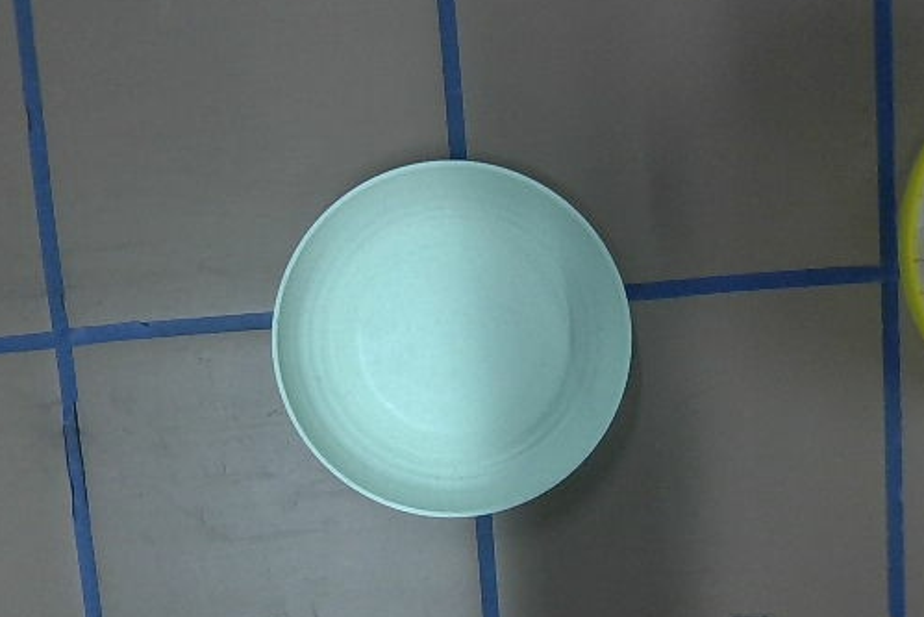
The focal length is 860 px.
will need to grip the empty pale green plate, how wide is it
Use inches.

around 8.0 inches

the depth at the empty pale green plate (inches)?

around 19.6 inches

